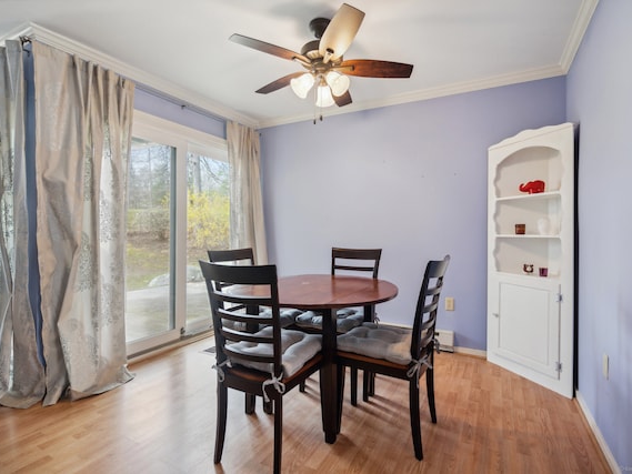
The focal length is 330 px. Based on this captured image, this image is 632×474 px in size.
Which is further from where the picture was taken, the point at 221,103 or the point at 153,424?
the point at 221,103

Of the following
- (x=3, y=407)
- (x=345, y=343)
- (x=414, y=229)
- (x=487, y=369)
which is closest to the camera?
(x=345, y=343)

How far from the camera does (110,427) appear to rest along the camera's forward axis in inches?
74.6

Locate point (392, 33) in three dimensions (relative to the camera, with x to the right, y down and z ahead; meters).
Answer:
(0.52, -1.38, 2.19)

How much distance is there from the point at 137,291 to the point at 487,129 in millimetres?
3404

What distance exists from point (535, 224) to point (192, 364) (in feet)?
10.00

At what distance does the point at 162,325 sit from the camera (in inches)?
123

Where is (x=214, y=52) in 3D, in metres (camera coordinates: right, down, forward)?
(-0.76, -1.39, 2.49)

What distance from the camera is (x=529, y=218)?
2594 mm

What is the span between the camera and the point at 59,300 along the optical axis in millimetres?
2204

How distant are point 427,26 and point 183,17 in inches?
61.2

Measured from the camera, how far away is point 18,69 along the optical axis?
2122 millimetres

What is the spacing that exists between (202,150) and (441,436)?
3.27 meters

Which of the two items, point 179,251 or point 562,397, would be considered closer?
point 562,397

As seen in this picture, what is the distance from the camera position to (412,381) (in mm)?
1584

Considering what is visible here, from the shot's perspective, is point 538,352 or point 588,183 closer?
point 588,183

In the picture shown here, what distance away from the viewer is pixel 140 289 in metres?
2.95

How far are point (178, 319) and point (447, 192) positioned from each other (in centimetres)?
284

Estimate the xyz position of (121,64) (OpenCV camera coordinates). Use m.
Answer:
(-1.52, -1.36, 2.63)

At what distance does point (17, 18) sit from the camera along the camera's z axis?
2.09m

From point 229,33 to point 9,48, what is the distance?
4.42 feet

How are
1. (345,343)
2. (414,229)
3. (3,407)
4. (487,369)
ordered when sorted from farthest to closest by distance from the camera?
(414,229), (487,369), (3,407), (345,343)

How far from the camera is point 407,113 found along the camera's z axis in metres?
3.17
